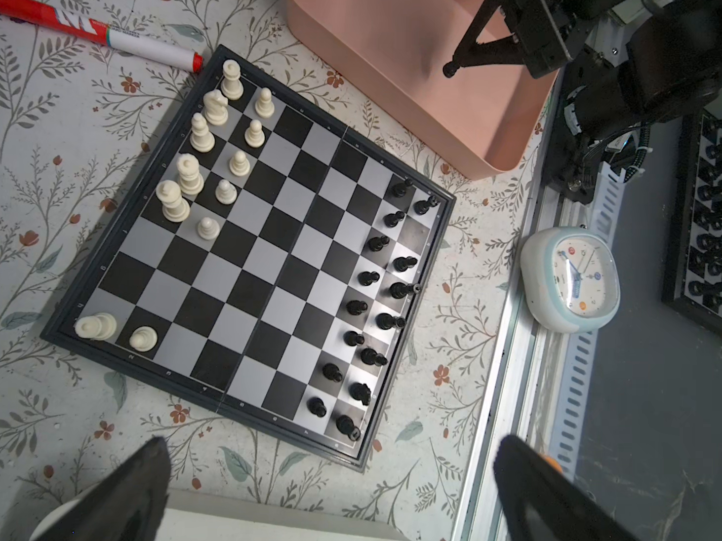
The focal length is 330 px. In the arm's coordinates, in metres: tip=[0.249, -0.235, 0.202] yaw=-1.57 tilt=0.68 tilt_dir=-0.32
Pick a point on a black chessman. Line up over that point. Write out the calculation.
Black chessman: at (356, 307)
Where the gripper would land: (274, 374)
Error right in the picture ≈ 0.065 m
Error up in the picture ≈ 0.049 m
Picture right, in the arm's axes = (cos(yaw), sin(yaw)) = (cos(-1.57), sin(-1.57)) = (0.001, -1.000)
Picture up, in the arm's axes = (-sin(yaw), cos(yaw)) = (1.000, 0.001)
Move = error right × picture right + error up × picture up = 0.065 × (0.001, -1.000) + 0.049 × (1.000, 0.001) = (0.049, -0.065) m
Goal = tip + move = (0.249, -0.235) + (0.049, -0.065) = (0.298, -0.300) m
Distance to move = √(0.049² + (-0.065)²) = 0.081 m
Lined up before moving (within 0.02 m)? 0.081 ≥ 0.02, so no
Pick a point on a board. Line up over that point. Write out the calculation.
Board: at (241, 298)
Where the gripper would land: (274, 374)
Error right in the picture ≈ -0.027 m
Error up in the picture ≈ 0.055 m
Picture right, in the arm's axes = (cos(yaw), sin(yaw)) = (cos(-1.57), sin(-1.57)) = (0.001, -1.000)
Picture up, in the arm's axes = (-sin(yaw), cos(yaw)) = (1.000, 0.001)
Move = error right × picture right + error up × picture up = -0.027 × (0.001, -1.000) + 0.055 × (1.000, 0.001) = (0.055, 0.027) m
Goal = tip + move = (0.249, -0.235) + (0.055, 0.027) = (0.304, -0.208) m
Distance to move = √(0.055² + 0.027²) = 0.061 m
Lined up before moving (within 0.02 m)? 0.061 ≥ 0.02, so no
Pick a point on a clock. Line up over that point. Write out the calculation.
Clock: at (567, 261)
Where the gripper would land: (274, 374)
Error right in the picture ≈ 0.299 m
Error up in the picture ≈ 0.095 m
Picture right, in the arm's axes = (cos(yaw), sin(yaw)) = (cos(-1.57), sin(-1.57)) = (0.001, -1.000)
Picture up, in the arm's axes = (-sin(yaw), cos(yaw)) = (1.000, 0.001)
Move = error right × picture right + error up × picture up = 0.299 × (0.001, -1.000) + 0.095 × (1.000, 0.001) = (0.095, -0.299) m
Goal = tip + move = (0.249, -0.235) + (0.095, -0.299) = (0.344, -0.534) m
Distance to move = √(0.095² + (-0.299)²) = 0.314 m
Lined up before moving (within 0.02 m)? 0.314 ≥ 0.02, so no
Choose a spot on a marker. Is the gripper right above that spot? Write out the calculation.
Marker: at (11, 4)
Where the gripper would land: (274, 374)
Error right in the picture ≈ -0.199 m
Error up in the picture ≈ 0.255 m
Picture right, in the arm's axes = (cos(yaw), sin(yaw)) = (cos(-1.57), sin(-1.57)) = (0.001, -1.000)
Picture up, in the arm's axes = (-sin(yaw), cos(yaw)) = (1.000, 0.001)
Move = error right × picture right + error up × picture up = -0.199 × (0.001, -1.000) + 0.255 × (1.000, 0.001) = (0.255, 0.199) m
Goal = tip + move = (0.249, -0.235) + (0.255, 0.199) = (0.504, -0.036) m
Distance to move = √(0.255² + 0.199²) = 0.323 m
Lined up (within 0.02 m)? 0.323 ≥ 0.02, so no
